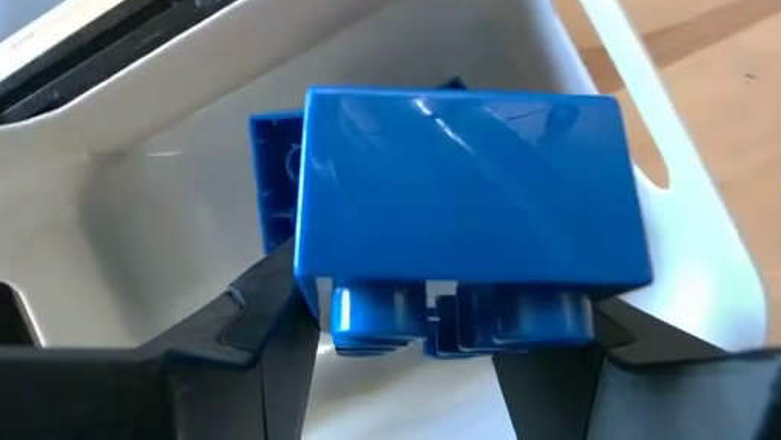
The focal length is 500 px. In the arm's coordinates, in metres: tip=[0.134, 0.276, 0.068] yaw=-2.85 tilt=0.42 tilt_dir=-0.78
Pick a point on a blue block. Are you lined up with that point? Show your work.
Blue block: at (462, 218)
Where the gripper would land: (404, 254)
Offset right in the image: about 0.013 m
Offset up in the image: about 0.012 m
Image right, in the arm's axes = (cos(yaw), sin(yaw)) = (cos(-2.85), sin(-2.85)) = (-0.958, -0.287)
Image up, in the arm's axes = (-sin(yaw), cos(yaw)) = (0.287, -0.958)
Move = offset right * image right + offset up * image up = 0.013 * (-0.958, -0.287) + 0.012 * (0.287, -0.958) = (-0.009, -0.015) m
Goal = tip + move = (0.134, 0.276) + (-0.009, -0.015) = (0.125, 0.261) m
Length of the move = sqrt((-0.009)^2 + (-0.015)^2) = 0.017 m
Lined up (within 0.02 m)? 0.017 < 0.02, so yes
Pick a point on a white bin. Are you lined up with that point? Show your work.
White bin: at (139, 218)
Where the gripper would land: (404, 254)
Offset right in the image: about -0.123 m
Offset up in the image: about -0.002 m
Image right, in the arm's axes = (cos(yaw), sin(yaw)) = (cos(-2.85), sin(-2.85)) = (-0.958, -0.287)
Image up, in the arm's axes = (-sin(yaw), cos(yaw)) = (0.287, -0.958)
Move = offset right * image right + offset up * image up = -0.123 * (-0.958, -0.287) + (-0.002) * (0.287, -0.958) = (0.117, 0.037) m
Goal = tip + move = (0.134, 0.276) + (0.117, 0.037) = (0.251, 0.313) m
Length of the move = sqrt(0.117^2 + 0.037^2) = 0.123 m
Lined up (within 0.02 m)? 0.123 >= 0.02, so no
